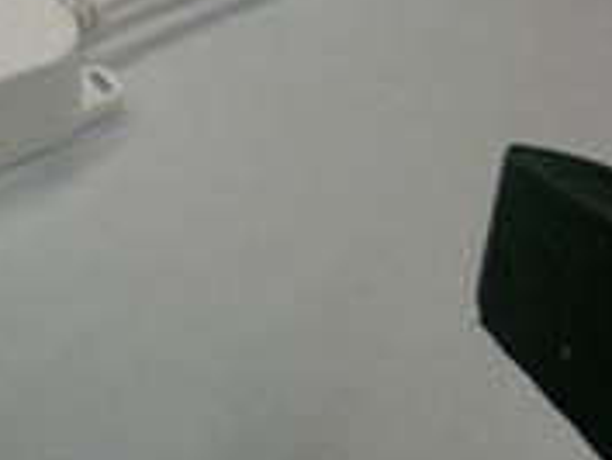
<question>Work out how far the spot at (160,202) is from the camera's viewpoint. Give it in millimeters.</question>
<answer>205</answer>
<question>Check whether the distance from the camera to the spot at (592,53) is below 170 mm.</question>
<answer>nope</answer>
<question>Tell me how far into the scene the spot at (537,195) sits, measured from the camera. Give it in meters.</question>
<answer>0.10</answer>
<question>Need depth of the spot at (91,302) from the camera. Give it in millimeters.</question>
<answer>179</answer>
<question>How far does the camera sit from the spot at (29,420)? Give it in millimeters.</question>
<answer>157</answer>
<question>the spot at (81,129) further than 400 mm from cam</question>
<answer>nope</answer>
